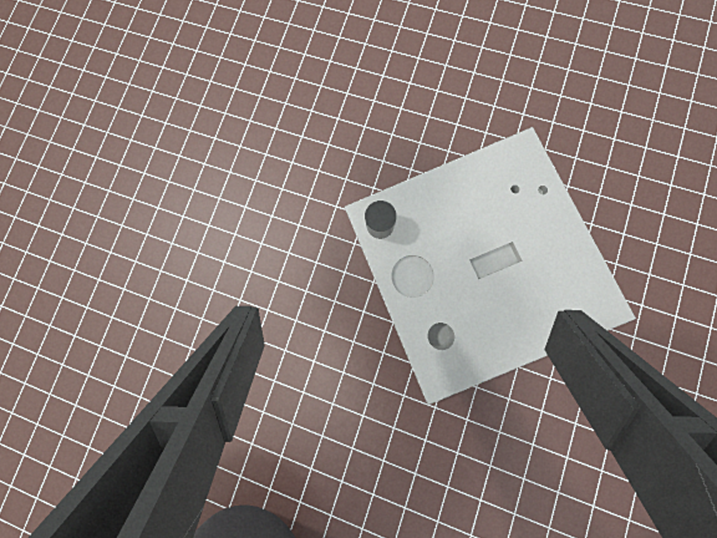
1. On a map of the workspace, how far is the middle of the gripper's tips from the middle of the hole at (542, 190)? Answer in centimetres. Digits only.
10.9
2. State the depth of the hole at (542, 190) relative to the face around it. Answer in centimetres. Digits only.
0.6
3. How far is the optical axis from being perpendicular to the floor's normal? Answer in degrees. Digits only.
86
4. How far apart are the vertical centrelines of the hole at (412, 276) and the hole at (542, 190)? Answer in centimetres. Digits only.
8.9
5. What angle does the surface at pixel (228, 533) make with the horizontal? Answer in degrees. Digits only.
82
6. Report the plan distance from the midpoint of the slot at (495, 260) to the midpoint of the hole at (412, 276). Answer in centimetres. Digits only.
4.7
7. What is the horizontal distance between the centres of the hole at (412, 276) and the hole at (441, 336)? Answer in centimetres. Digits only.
3.6
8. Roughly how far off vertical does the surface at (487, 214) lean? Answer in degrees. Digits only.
90
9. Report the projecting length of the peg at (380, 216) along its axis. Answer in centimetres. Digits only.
2.6
